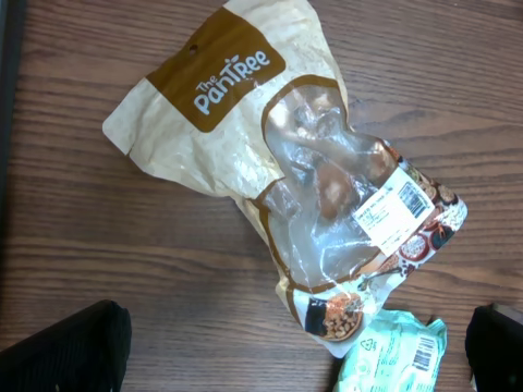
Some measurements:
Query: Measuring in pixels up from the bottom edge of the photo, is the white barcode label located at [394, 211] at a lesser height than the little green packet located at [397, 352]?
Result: no
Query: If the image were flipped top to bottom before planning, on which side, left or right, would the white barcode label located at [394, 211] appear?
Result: right
